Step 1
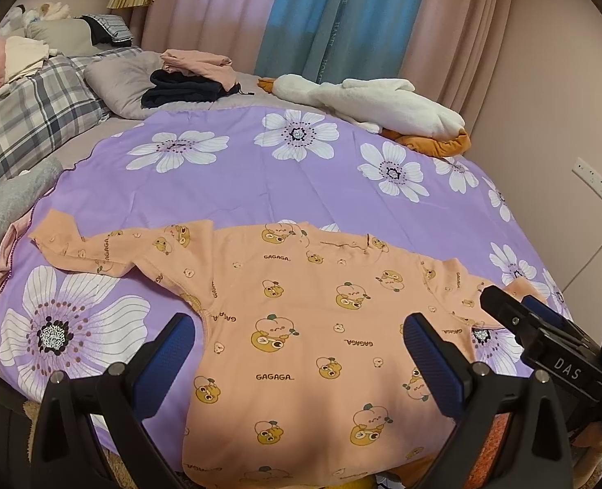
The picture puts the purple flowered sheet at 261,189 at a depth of 450 millimetres.
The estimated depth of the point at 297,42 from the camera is 1059 millimetres.
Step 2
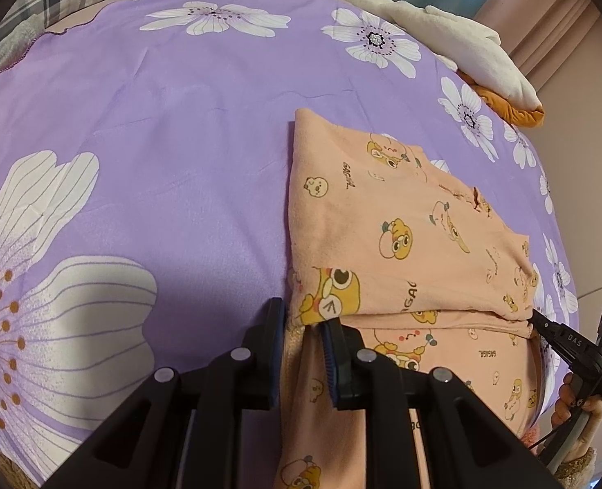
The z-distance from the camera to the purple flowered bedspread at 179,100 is 146 millimetres.
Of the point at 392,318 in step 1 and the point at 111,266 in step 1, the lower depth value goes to the point at 111,266 in step 1.
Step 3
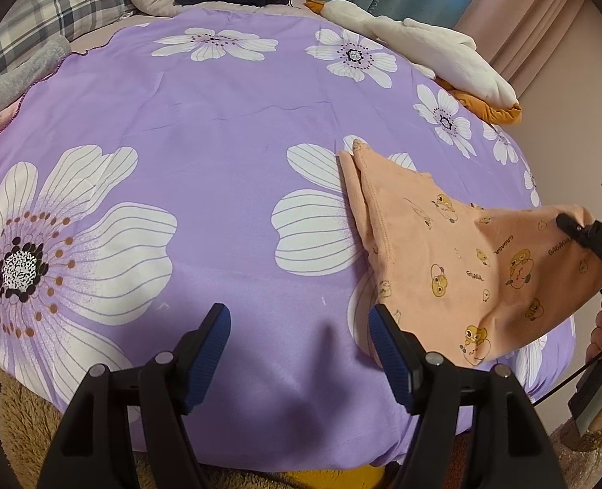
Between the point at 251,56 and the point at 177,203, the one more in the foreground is the point at 177,203.
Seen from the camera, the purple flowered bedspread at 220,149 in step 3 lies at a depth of 201 millimetres.
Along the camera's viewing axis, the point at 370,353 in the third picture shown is 153 millimetres out.
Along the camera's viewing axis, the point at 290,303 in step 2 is 114 millimetres out.
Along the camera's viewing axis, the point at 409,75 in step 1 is 1154 millimetres out.
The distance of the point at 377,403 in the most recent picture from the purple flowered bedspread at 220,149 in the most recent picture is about 232 millimetres.
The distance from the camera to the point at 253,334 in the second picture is 89 millimetres.
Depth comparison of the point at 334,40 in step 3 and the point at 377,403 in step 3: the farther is the point at 334,40 in step 3.
